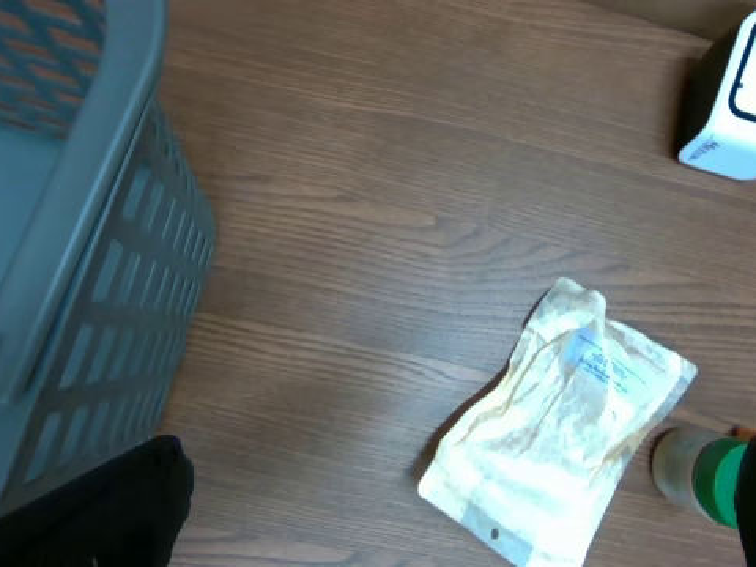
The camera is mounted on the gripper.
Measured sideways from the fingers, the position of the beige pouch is eight centimetres right.
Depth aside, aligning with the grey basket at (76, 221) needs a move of eleven centimetres left and two centimetres up.
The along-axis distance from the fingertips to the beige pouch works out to twenty-four centimetres.
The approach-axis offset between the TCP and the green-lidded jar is twenty-three centimetres.
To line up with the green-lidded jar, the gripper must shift right.
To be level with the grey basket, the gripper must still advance eight centimetres.
